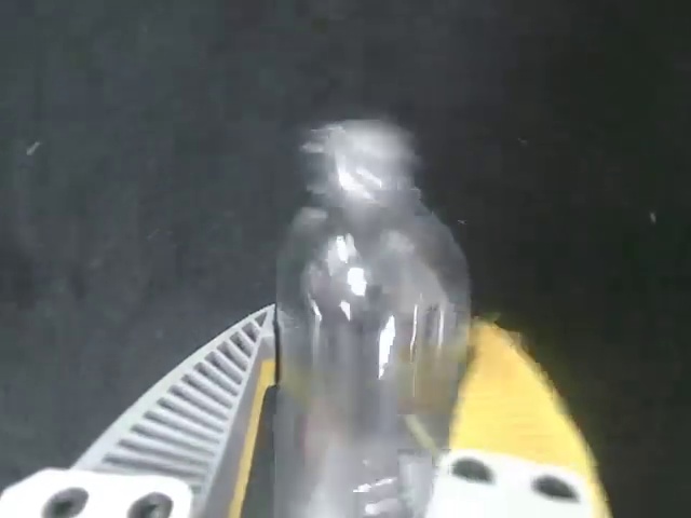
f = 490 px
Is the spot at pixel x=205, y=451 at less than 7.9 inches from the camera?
yes
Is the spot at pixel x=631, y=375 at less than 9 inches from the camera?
yes
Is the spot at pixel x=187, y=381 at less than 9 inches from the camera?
yes
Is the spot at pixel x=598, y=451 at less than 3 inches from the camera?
no
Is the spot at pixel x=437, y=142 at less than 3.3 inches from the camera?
no
